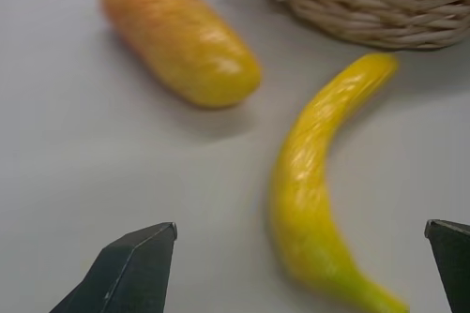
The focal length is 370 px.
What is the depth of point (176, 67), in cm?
19.6
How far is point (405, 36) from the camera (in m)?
0.23
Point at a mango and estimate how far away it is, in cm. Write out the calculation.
Position in the image: (185, 42)
Edge pixels: (147, 66), (210, 7)
Size in pixels = sqrt((210 - 147)**2 + (66 - 7)**2) = 86 px
Physical size ~ 4.8 cm
Depth = focal length * physical size / size in pixels = 370 * 4.8 / 86 = 20.7 cm
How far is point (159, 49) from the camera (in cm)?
19.8
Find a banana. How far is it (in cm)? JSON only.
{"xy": [310, 196], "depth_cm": 16.1}
